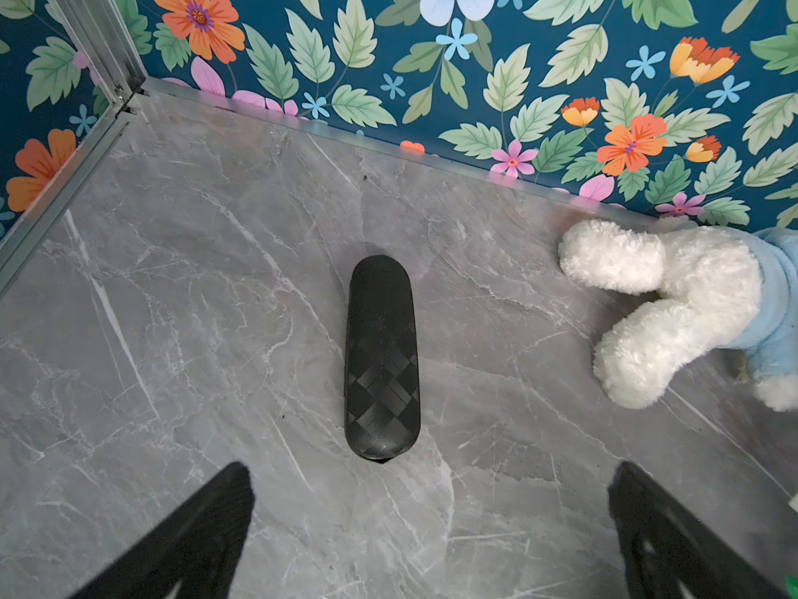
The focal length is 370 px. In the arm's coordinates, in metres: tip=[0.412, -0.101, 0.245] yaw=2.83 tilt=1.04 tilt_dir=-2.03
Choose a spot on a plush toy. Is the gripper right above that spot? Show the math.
Plush toy: pixel (760, 293)
Spot straight below the gripper: (367, 502)
Gap right in the image ≈ 0.334 m
Gap up in the image ≈ 0.152 m
Image right, in the arm's axes = (cos(yaw), sin(yaw)) = (cos(2.83), sin(2.83)) = (-0.952, 0.307)
Image up, in the arm's axes = (-sin(yaw), cos(yaw)) = (-0.307, -0.952)
Move = gap right · image right + gap up · image up = 0.334 · (-0.952, 0.307) + 0.152 · (-0.307, -0.952) = (-0.365, -0.042) m
Goal = tip + move = (0.412, -0.101) + (-0.365, -0.042) = (0.047, -0.143) m
Length of the move = √((-0.365)² + (-0.042)²) = 0.367 m
Lined up (within 0.02 m)? 0.367 ≥ 0.02, so no
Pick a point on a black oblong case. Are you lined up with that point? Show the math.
Black oblong case: pixel (383, 412)
Spot straight below the gripper: (367, 502)
Gap right in the image ≈ 0.004 m
Gap up in the image ≈ 0.056 m
Image right, in the arm's axes = (cos(yaw), sin(yaw)) = (cos(2.83), sin(2.83)) = (-0.952, 0.307)
Image up, in the arm's axes = (-sin(yaw), cos(yaw)) = (-0.307, -0.952)
Move = gap right · image right + gap up · image up = 0.004 · (-0.952, 0.307) + 0.056 · (-0.307, -0.952) = (-0.021, -0.052) m
Goal = tip + move = (0.412, -0.101) + (-0.021, -0.052) = (0.391, -0.153) m
Length of the move = √((-0.021)² + (-0.052)²) = 0.056 m
Lined up (within 0.02 m)? 0.056 ≥ 0.02, so no
